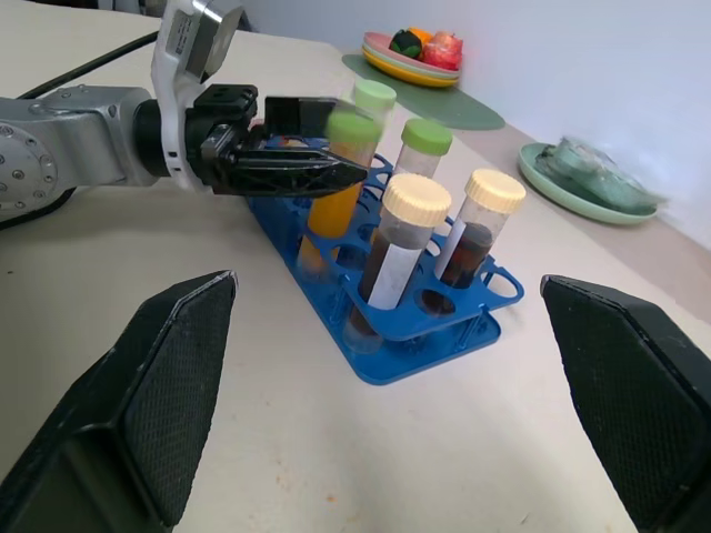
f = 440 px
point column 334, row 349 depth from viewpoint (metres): 0.280
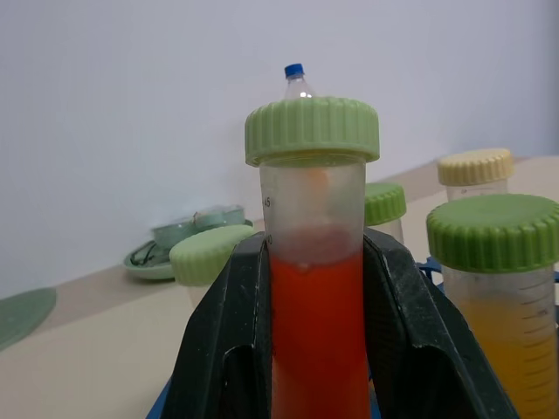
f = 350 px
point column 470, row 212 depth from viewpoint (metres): 0.104
